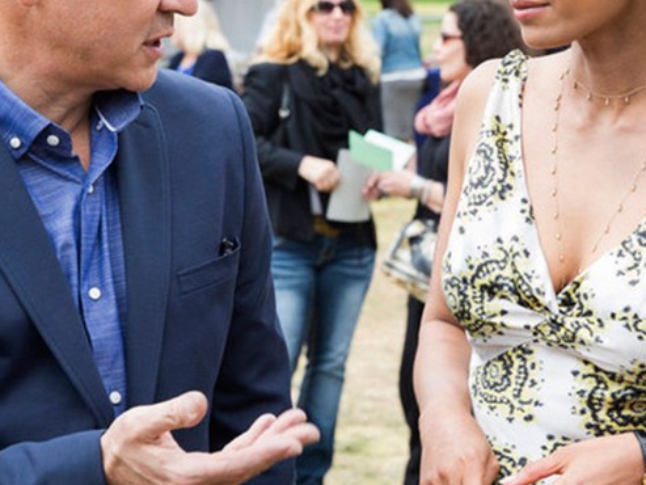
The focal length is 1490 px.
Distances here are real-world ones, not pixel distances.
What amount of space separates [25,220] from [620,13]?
3.22 ft

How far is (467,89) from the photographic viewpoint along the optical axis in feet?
8.50

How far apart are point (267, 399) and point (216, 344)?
219mm

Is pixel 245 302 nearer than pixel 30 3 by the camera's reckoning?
No

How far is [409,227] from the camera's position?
197 inches

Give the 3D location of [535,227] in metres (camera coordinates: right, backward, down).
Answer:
(0.33, -2.32, -0.02)

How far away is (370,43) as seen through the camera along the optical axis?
19.8 ft

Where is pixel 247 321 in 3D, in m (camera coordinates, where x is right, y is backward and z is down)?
(-0.11, -2.21, 0.12)

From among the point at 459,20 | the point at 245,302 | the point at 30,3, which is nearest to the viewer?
the point at 30,3

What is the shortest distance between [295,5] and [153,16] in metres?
4.01

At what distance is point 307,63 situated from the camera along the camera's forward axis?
581 centimetres

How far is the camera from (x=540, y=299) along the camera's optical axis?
2.25m

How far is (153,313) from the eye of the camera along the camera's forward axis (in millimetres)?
1923

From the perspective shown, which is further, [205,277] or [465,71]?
[465,71]

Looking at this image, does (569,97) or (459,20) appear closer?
(569,97)

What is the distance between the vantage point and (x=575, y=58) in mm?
2473

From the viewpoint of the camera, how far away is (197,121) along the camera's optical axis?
2.13m

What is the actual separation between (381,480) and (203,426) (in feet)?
14.4

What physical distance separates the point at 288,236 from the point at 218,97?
11.2 feet

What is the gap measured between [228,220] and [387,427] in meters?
5.13

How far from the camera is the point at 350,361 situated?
8428 mm

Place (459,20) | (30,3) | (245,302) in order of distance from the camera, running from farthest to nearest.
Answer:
(459,20)
(245,302)
(30,3)

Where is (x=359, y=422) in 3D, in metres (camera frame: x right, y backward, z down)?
(0.18, -7.23, 0.87)
